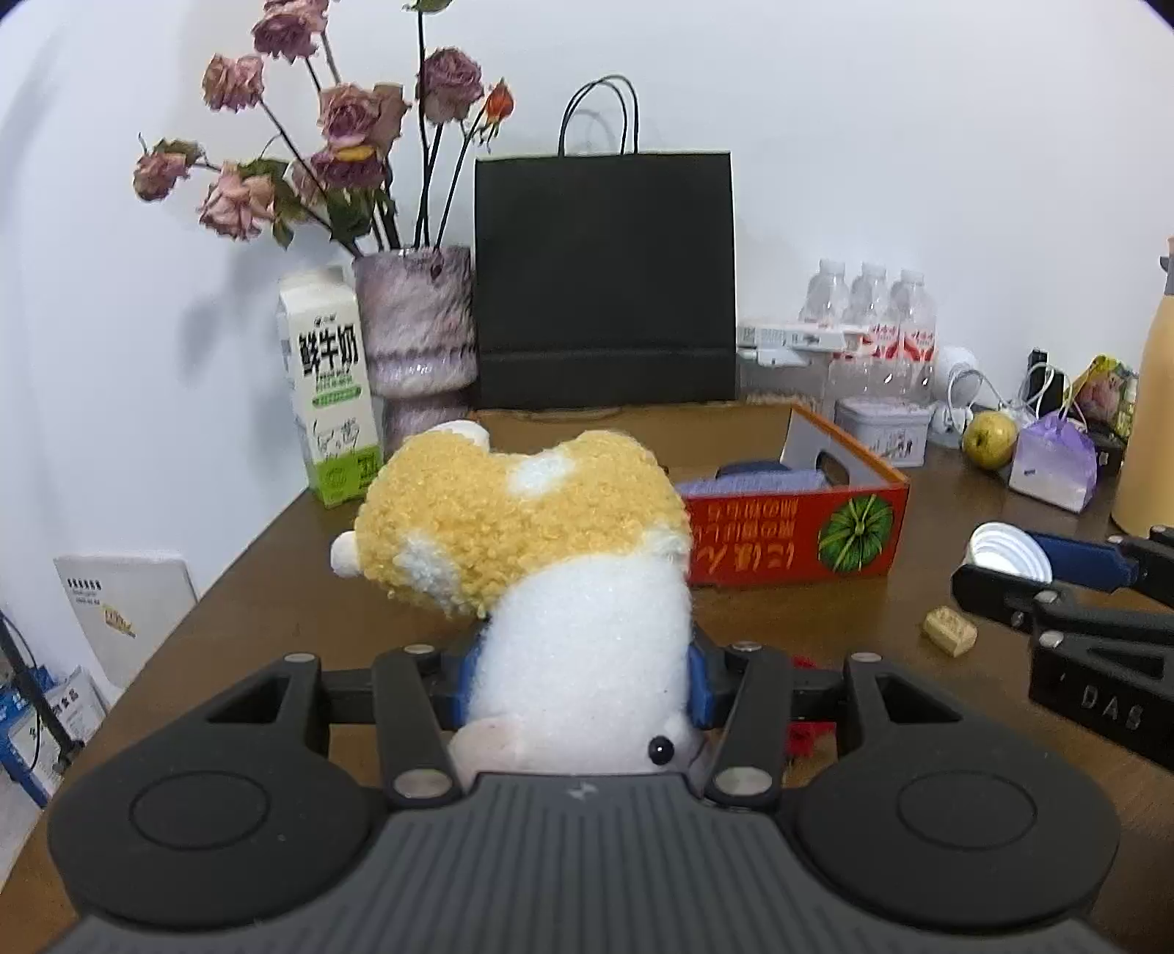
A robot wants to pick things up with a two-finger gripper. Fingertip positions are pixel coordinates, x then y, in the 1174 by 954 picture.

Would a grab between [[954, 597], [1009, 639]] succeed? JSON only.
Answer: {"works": false, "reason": "misses"}

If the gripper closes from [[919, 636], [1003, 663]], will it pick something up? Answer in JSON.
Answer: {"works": false, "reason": "slips"}

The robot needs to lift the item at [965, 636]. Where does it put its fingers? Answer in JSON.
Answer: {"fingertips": [[892, 616], [1002, 660]]}

